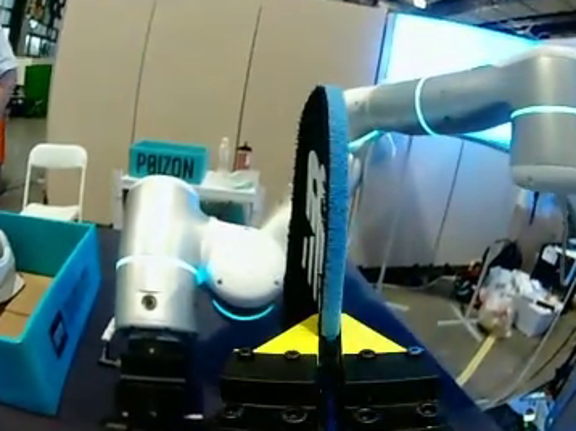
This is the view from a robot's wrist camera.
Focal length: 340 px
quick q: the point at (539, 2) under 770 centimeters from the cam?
yep
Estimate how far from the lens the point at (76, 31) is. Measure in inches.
72.2 inches
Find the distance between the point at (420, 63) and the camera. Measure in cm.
169.4 centimeters
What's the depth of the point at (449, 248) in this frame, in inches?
102.0 inches
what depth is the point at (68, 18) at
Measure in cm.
179.1 centimeters
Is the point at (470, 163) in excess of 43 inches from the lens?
yep
